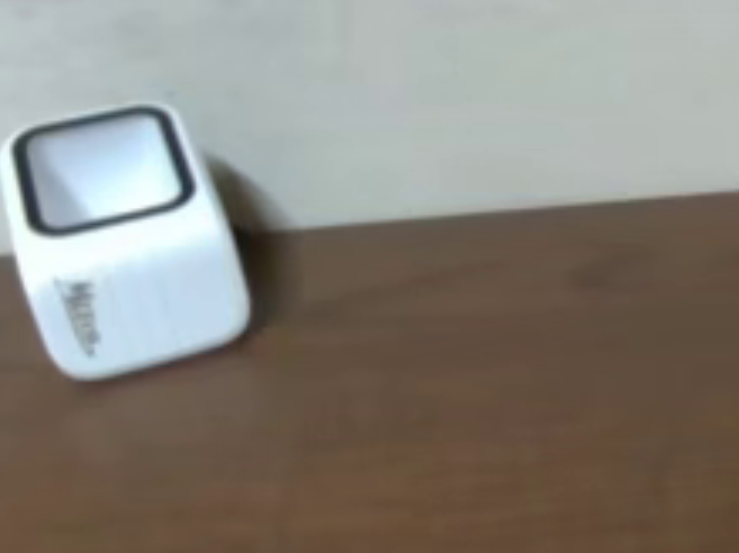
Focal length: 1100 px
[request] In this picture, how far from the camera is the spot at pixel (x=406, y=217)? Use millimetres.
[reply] 628
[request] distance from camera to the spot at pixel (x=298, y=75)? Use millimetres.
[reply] 602
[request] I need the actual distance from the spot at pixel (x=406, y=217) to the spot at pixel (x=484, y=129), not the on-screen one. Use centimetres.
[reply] 7
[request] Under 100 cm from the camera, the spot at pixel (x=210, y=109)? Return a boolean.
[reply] True
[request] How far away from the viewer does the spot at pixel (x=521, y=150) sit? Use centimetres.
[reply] 60
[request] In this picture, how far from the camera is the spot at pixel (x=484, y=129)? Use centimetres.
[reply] 60
